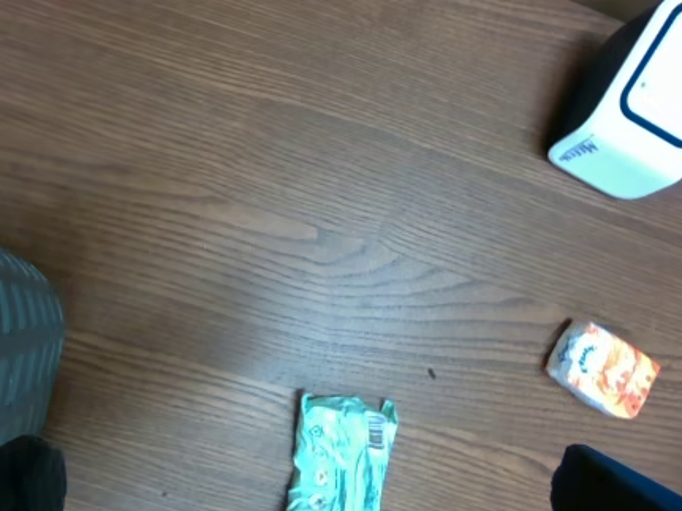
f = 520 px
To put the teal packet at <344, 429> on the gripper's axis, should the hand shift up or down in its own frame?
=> Down.
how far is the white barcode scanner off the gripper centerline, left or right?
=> Right 25.9 centimeters.
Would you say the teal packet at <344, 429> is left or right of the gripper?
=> Right.
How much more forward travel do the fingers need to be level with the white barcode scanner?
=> 31.7 centimeters.
